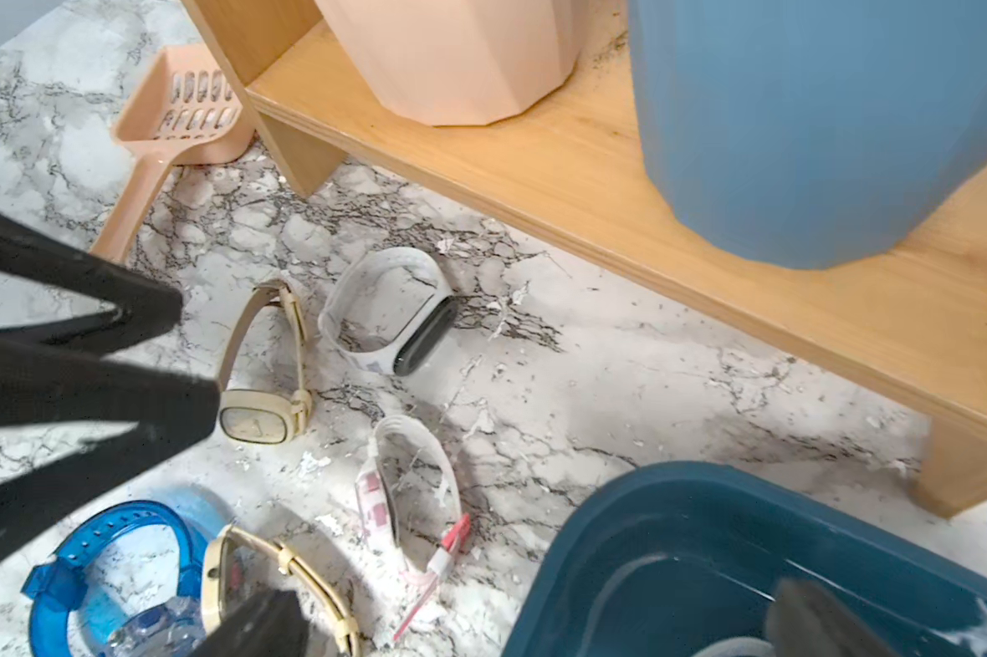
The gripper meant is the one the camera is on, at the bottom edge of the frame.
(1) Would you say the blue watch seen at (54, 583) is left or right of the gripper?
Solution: Hmm, left.
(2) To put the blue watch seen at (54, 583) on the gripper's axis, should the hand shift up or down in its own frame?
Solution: It's down.
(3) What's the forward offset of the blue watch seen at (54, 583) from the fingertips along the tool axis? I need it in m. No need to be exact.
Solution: The blue watch seen at (54, 583): 0.09 m.
